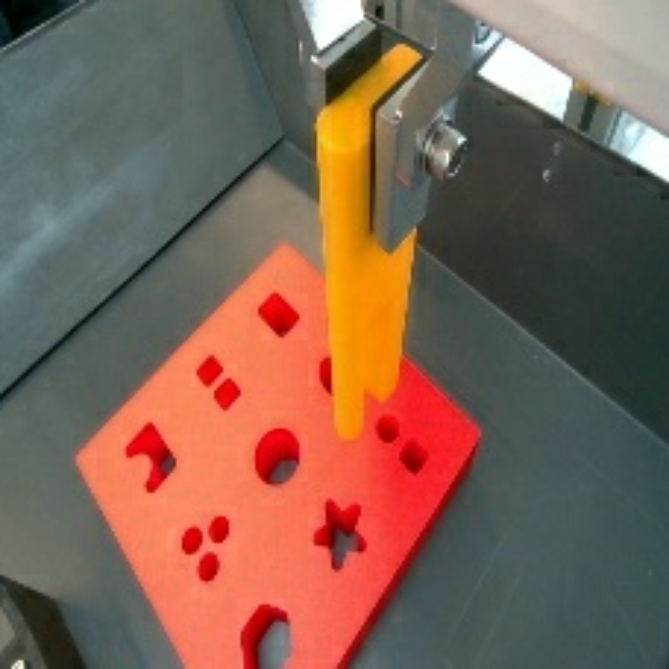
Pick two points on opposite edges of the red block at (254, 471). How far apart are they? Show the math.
Actual span ≈ 22.9 cm
Opposite edges: (156, 376), (386, 598)
Span in the image = √((386 − 156)² + (598 − 376)²) = 320 px
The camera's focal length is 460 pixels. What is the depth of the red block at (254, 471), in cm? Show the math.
Distance from the camera = focal length × actual span / span in the image = 460 × 22.9 / 320 = 32.9 cm
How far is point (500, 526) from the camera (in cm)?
36.8
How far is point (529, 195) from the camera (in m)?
0.399
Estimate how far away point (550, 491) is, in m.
0.378
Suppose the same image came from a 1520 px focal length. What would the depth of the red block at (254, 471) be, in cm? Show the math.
Distance from the camera = focal length × actual span / span in the image = 1520 × 22.9 / 320 = 108.8 cm
